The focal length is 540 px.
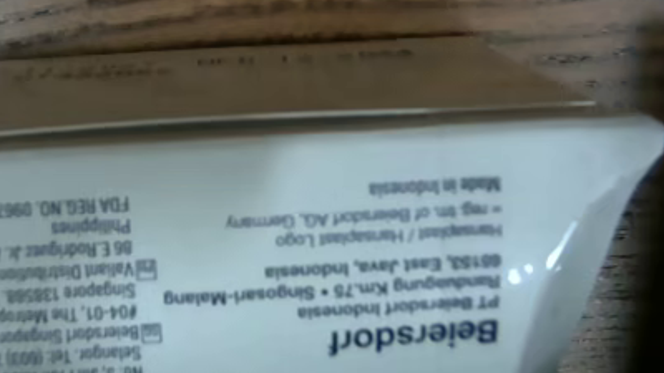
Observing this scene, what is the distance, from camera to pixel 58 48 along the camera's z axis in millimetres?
77

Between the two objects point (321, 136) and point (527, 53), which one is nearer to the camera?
point (321, 136)

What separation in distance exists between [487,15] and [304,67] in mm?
30

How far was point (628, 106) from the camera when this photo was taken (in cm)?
8.7

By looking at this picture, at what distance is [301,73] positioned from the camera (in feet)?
0.21

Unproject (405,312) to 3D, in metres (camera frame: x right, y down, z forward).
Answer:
(0.007, 0.012, 0.053)

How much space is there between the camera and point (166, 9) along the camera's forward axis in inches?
2.99

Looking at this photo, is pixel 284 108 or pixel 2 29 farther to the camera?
pixel 2 29

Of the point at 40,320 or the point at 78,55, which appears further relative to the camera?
the point at 78,55

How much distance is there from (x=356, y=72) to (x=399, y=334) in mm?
31

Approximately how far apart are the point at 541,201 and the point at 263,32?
4.6 cm

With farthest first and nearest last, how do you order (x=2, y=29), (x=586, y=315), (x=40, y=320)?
(x=586, y=315), (x=2, y=29), (x=40, y=320)

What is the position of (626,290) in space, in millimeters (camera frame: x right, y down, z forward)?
(52, 19, 103)

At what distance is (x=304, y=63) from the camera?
0.07 meters

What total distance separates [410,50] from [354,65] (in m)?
0.01

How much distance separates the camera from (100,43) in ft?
0.25

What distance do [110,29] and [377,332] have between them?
58 mm

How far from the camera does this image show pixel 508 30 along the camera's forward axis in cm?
8.2

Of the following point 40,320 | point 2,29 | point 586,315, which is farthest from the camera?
point 586,315

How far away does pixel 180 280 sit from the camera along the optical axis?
4.9cm

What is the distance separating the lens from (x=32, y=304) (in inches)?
1.85

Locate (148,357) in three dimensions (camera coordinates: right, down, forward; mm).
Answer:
(-18, 17, 50)
